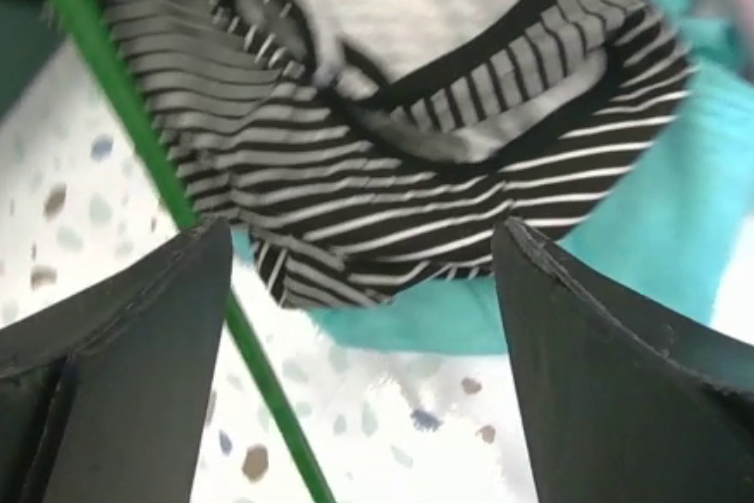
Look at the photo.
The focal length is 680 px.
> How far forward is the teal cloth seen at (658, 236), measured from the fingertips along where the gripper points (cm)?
8.7 centimeters
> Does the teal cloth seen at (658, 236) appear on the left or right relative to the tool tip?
right
